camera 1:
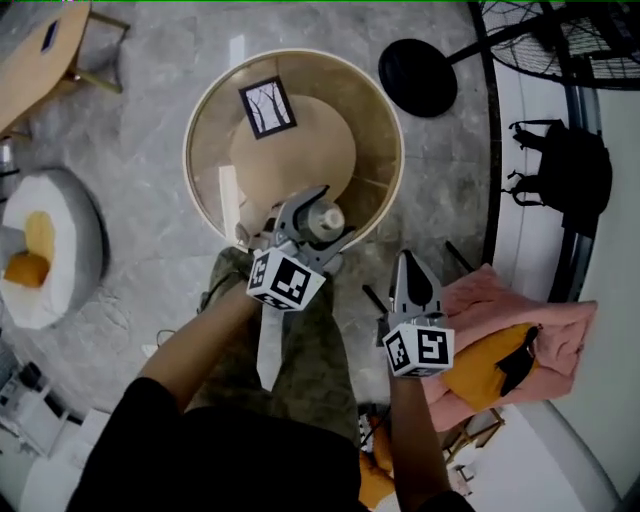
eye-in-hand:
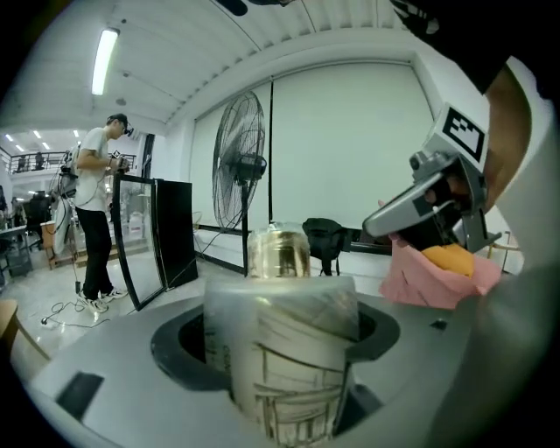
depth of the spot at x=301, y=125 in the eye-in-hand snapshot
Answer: Roughly 4.0 feet
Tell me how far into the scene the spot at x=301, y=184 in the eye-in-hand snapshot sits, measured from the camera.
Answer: Roughly 4.3 feet
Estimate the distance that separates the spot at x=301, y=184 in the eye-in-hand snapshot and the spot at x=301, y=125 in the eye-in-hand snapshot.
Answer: Roughly 2.1 feet
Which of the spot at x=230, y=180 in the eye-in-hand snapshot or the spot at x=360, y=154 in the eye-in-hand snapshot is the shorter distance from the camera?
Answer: The spot at x=230, y=180 in the eye-in-hand snapshot
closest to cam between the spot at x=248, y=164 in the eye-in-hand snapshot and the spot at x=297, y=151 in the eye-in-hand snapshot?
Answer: The spot at x=248, y=164 in the eye-in-hand snapshot
